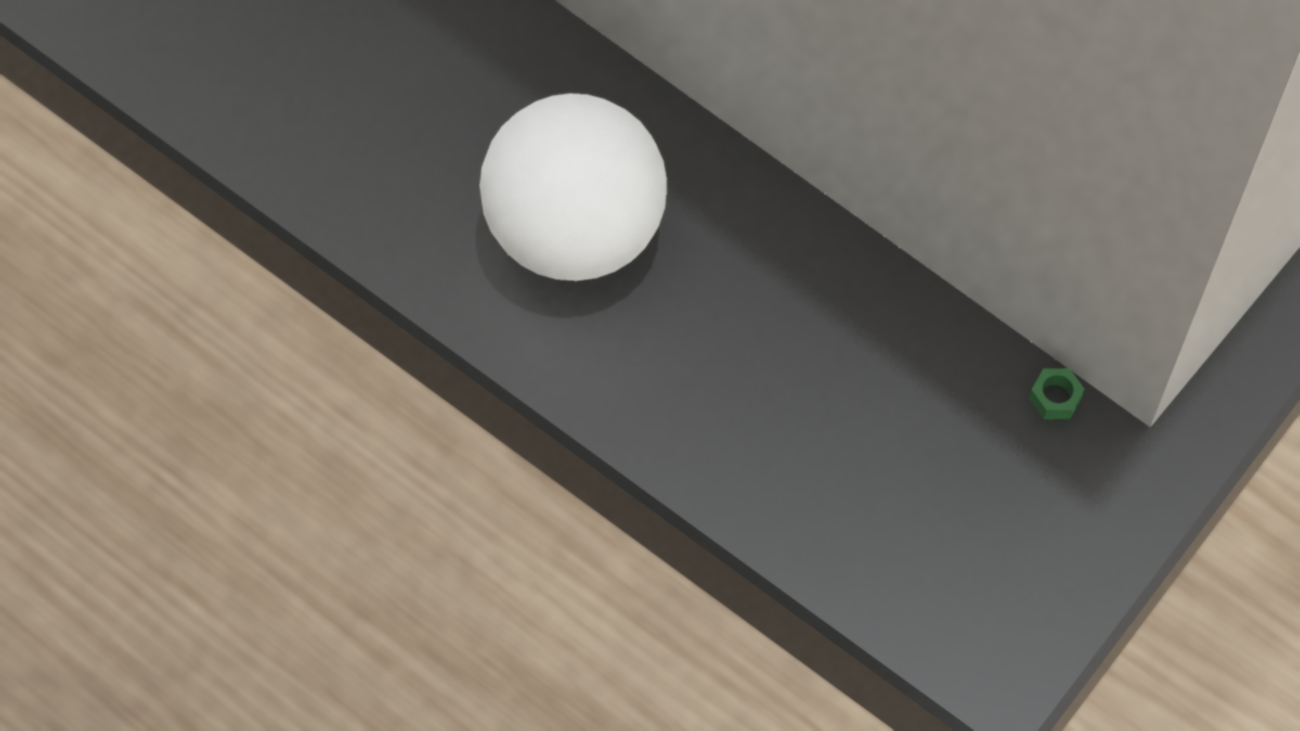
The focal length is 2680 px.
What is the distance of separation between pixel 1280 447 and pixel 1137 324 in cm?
84.2

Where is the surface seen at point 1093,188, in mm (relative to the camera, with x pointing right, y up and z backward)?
(84, 34, -509)

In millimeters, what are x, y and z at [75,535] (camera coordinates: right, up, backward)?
(-287, -85, -1338)

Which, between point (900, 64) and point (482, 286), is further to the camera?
point (482, 286)

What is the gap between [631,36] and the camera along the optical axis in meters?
0.60

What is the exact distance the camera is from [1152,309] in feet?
1.74

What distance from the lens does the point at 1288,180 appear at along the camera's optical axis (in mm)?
509

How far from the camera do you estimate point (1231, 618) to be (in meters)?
1.31

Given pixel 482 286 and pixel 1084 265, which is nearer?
pixel 1084 265

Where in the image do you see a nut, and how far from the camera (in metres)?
[1059, 379], 0.571 metres

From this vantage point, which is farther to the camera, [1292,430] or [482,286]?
[1292,430]

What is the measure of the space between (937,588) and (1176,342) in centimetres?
7.1

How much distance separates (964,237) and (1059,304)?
0.081ft

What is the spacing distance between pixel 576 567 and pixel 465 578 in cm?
5.5

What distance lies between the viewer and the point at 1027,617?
0.55 m

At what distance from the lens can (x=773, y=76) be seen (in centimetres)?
56.8

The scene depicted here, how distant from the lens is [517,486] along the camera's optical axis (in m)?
1.35

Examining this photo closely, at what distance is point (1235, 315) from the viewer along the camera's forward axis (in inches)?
22.44
